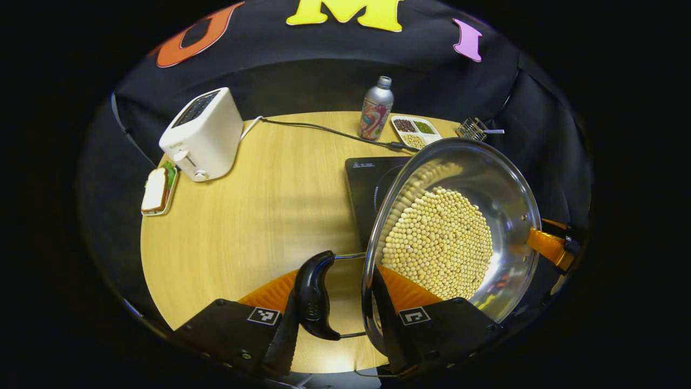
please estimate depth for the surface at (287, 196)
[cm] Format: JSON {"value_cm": 26.7}
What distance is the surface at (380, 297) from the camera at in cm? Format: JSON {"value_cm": 9.2}
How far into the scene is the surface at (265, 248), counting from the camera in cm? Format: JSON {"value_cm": 22.4}
